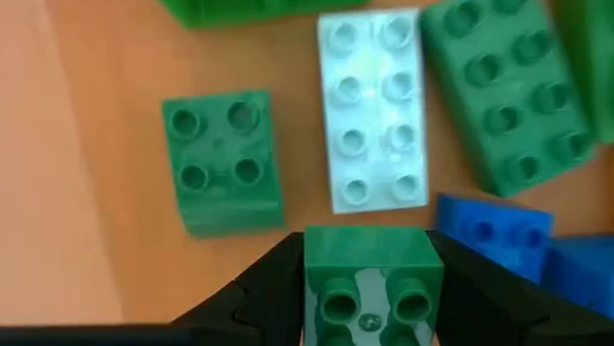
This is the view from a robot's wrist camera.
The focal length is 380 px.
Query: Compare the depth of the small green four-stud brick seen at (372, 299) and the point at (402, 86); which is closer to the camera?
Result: the small green four-stud brick seen at (372, 299)
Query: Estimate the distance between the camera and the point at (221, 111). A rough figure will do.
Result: 11 centimeters
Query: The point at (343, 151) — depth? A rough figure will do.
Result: 12 centimeters
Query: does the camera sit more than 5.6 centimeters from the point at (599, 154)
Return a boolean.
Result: true
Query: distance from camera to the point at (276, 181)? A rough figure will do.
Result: 12 centimeters
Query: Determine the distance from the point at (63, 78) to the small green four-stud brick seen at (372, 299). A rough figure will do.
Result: 13 centimeters
